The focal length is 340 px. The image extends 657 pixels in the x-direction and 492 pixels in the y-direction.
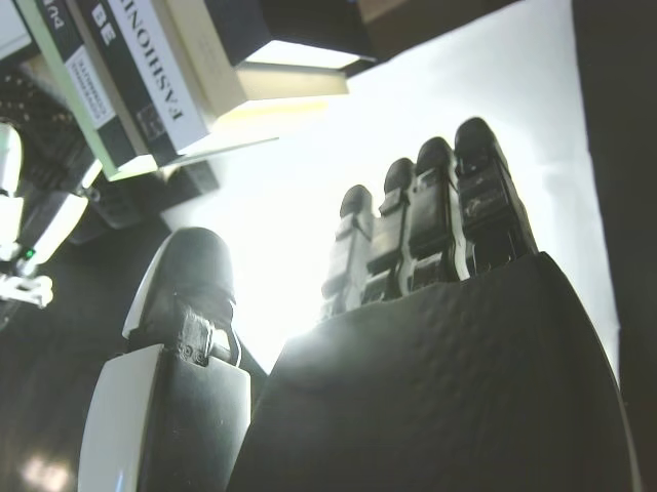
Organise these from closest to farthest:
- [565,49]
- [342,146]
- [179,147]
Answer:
[179,147]
[565,49]
[342,146]

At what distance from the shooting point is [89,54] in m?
0.219

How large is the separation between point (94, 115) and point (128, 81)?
0.043m

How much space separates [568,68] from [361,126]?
237 mm

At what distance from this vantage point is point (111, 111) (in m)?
0.232

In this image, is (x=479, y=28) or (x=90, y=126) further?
(x=479, y=28)

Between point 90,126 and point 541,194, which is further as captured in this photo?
point 541,194

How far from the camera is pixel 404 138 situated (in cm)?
43.9

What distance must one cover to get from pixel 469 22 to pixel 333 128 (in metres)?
0.200

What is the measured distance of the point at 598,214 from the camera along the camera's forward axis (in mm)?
397

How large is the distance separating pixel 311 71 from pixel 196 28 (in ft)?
0.318

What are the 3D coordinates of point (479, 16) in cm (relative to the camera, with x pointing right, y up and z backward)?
(13.8, 26.3, -36.0)

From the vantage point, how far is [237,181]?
1.840ft

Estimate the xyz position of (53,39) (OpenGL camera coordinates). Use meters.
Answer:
(-0.206, 0.154, -0.226)

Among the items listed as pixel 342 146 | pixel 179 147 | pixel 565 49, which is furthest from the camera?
pixel 342 146

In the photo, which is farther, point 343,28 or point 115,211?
point 115,211

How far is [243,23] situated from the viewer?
0.585ft

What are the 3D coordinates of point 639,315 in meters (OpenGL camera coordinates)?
(0.366, -0.069, -0.425)

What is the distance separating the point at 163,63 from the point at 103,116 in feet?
0.241

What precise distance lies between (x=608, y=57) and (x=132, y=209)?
2.267 ft

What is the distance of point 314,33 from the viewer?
208 mm

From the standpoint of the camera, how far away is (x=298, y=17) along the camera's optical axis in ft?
0.643

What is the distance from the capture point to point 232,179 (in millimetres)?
564
